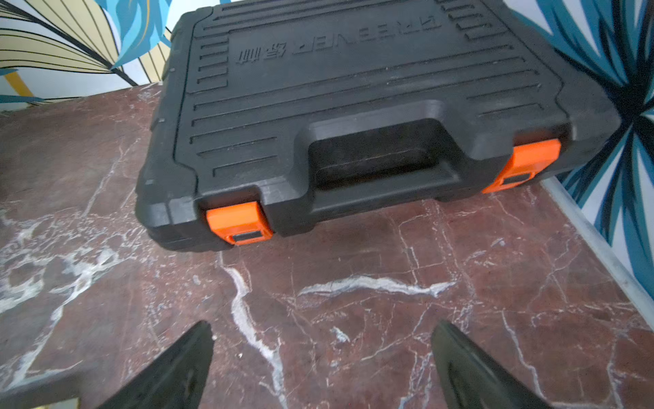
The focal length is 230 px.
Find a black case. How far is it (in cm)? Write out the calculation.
Position in the image: (354, 89)
Edges: (150, 142), (560, 56)
Span in the image = sqrt((560 - 150)**2 + (142 - 56)**2) = 419 px
True span ~ 34.6 cm
Distance from the camera = focal length * true span / span in the image = 230 * 34.6 / 419 = 19.0 cm
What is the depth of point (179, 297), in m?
0.204
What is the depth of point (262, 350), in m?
0.181
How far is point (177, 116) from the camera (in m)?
0.193
